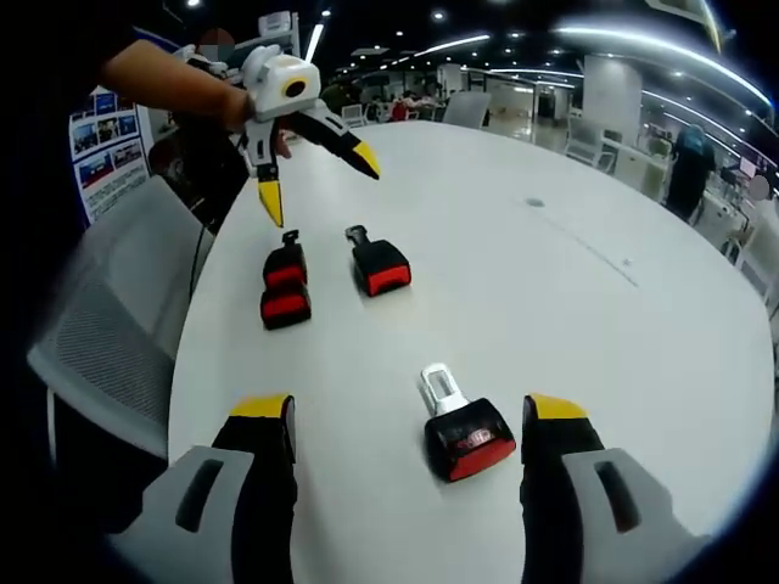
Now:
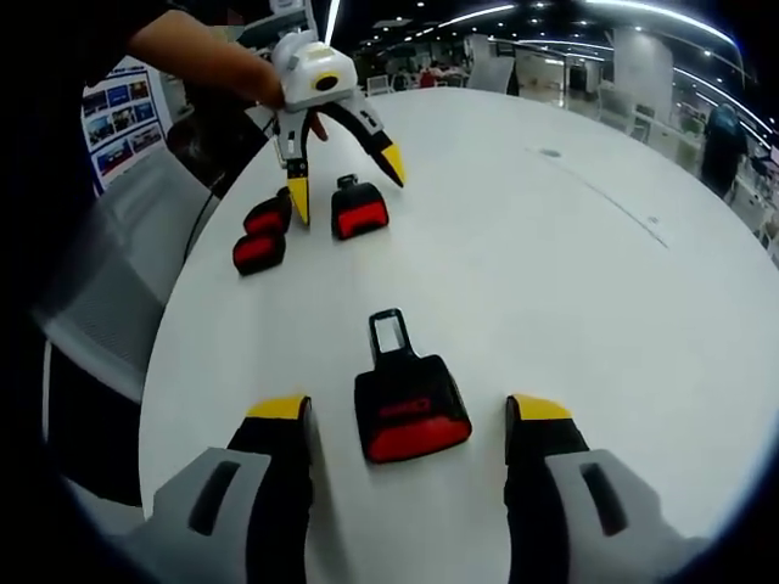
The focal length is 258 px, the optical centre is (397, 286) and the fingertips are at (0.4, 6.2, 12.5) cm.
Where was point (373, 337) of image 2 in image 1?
[426, 387]
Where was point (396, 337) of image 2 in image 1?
[446, 386]
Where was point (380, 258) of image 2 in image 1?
[409, 315]
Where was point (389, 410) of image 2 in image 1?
[462, 443]
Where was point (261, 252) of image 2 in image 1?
[292, 309]
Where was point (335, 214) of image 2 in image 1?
[363, 273]
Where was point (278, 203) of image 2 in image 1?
[292, 253]
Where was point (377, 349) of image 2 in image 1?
[433, 397]
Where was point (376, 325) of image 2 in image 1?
[427, 377]
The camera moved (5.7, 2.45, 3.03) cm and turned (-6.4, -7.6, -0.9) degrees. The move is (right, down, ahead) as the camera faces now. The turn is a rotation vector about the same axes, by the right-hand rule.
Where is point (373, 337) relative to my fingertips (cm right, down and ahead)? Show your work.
Match in image 1: (426, 387)
Lens distortion: small
With the camera's turn undone = (426, 387) rotated by (6.4, 7.6, 0.9) degrees = (458, 358)
Parallax in x = 458 - 373 = 85 px
Pixels from centre = 458 - 397 = 61 px
Depth = (focal length * move right - pixels from centre * move ahead) / parallax = (258 * 5.7 - 61 * 3.03) / 85 = (1470.6 - 184.83) / 85 = 1285.77 / 85 = 15.1 cm
Right of the camera = (x - centre x) * depth / focal length = (373 - 397) * 15.1 / 258 = -1.4 cm
Down from the camera = (y - centre y) * depth / focal length = (337 - 286) * 15.1 / 258 = 3.0 cm
From the fingertips = (right, down, depth) - fingertips = (-1.4, 3.0, 15.1) - (0.4, 6.2, 12.5) = (-1.8, -3.2, 2.6) cm
Between the fingers? no
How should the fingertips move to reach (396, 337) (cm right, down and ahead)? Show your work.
Match in image 1: (446, 386)
Lens distortion: small
With the camera's turn undone = (446, 386) rotated by (6.4, 7.6, 0.9) degrees = (479, 358)
Parallax in x = 479 - 396 = 83 px
Pixels from centre = 479 - 397 = 82 px
Depth = (focal length * move right - pixels from centre * move ahead) / parallax = (258 * 5.7 - 82 * 3.03) / 83 = (1470.6 - 248.46) / 83 = 1222.14 / 83 = 14.7 cm
Right of the camera = (x - centre x) * depth / focal length = (396 - 397) * 14.7 / 258 = -0.1 cm
Down from the camera = (y - centre y) * depth / focal length = (337 - 286) * 14.7 / 258 = 2.9 cm
From the fingertips = (right, down, depth) - fingertips = (-0.1, 2.9, 14.7) - (0.4, 6.2, 12.5) = (-0.5, -3.3, 2.2) cm
Between the fingers? no
